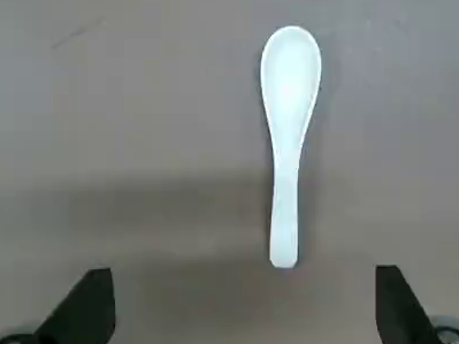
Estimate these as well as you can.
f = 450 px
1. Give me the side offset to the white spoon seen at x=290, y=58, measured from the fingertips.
right by 1.8 cm
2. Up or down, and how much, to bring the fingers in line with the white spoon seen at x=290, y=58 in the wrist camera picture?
up by 7.5 cm
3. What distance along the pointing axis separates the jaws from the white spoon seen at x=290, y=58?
11.4 cm
